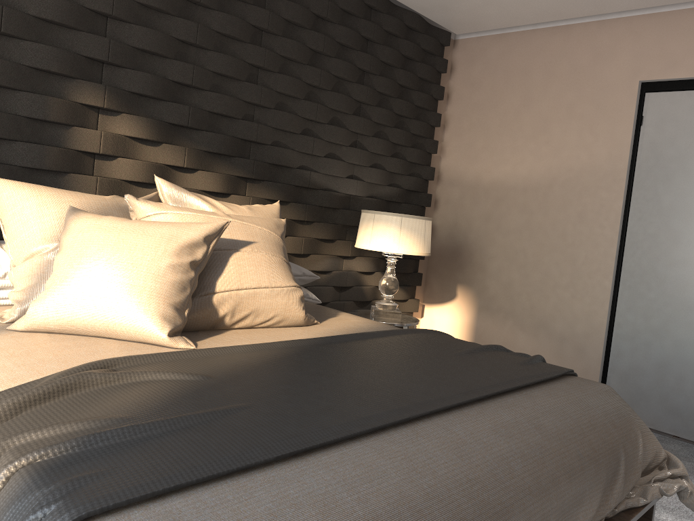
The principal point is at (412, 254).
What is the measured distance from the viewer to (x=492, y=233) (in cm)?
430

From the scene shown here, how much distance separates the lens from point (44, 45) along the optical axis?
94.3 inches

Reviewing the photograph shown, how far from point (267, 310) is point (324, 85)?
1.88 m

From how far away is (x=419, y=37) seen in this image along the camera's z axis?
418 centimetres

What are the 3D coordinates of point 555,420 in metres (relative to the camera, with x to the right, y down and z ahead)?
(0.40, 0.46, 1.66)

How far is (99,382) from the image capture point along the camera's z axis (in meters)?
1.29

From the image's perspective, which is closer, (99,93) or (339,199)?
(99,93)

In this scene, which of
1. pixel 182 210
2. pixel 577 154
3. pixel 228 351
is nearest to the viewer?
pixel 228 351

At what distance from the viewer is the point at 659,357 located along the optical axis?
3578 mm

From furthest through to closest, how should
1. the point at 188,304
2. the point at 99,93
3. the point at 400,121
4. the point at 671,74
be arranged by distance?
the point at 400,121, the point at 671,74, the point at 99,93, the point at 188,304

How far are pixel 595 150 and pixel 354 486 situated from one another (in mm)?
3219

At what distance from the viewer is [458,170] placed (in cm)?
452

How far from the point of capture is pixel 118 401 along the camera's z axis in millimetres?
1225

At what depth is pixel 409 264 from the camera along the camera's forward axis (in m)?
4.35

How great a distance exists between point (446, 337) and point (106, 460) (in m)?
1.49

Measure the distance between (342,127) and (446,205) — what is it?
1174mm

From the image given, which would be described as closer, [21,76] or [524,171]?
[21,76]

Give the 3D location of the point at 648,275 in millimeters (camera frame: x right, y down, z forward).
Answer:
(1442, 125, 3637)

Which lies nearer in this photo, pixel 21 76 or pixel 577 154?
pixel 21 76

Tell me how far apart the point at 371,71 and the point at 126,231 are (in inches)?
94.1

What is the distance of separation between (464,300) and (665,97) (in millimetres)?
1919

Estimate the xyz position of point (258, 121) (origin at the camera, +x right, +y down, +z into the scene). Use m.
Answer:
(-0.84, -0.73, 3.26)

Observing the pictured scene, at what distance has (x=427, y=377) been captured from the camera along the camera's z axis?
1.68 m
